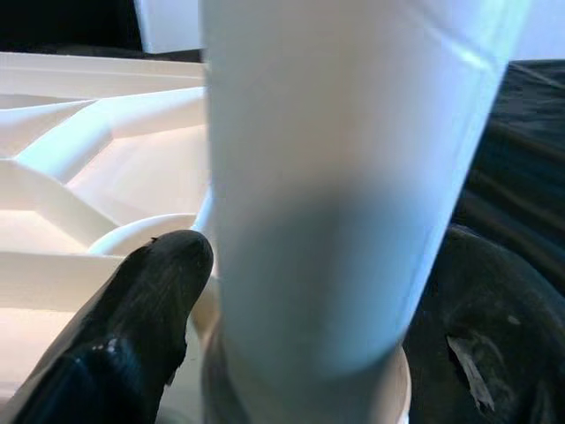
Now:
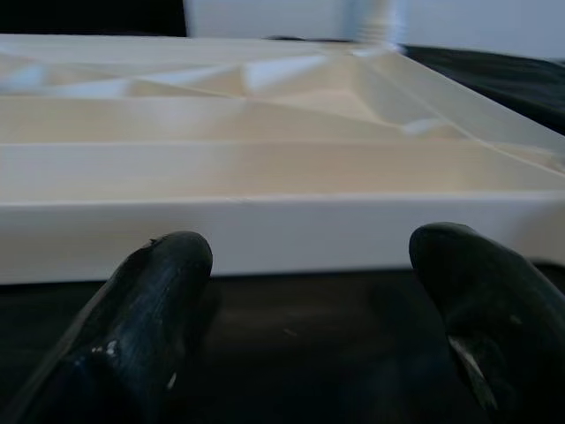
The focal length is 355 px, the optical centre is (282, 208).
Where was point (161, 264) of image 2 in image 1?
on the gripper
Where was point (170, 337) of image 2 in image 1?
on the gripper
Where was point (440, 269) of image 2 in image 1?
on the gripper
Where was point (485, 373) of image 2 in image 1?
on the gripper
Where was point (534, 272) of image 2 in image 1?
on the gripper
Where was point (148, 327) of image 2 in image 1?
on the gripper
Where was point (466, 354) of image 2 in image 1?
on the gripper
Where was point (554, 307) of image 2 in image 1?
on the gripper
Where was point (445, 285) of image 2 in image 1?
on the gripper
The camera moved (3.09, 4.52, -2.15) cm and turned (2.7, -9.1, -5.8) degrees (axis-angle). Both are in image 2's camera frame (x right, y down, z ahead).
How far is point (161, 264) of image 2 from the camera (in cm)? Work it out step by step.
Same point in image 1: it moves with the camera, so can't triangulate
Depth ≈ 7.4 cm
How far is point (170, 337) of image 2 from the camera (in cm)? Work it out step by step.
Same point in image 1: it moves with the camera, so can't triangulate
Depth ≈ 6.8 cm
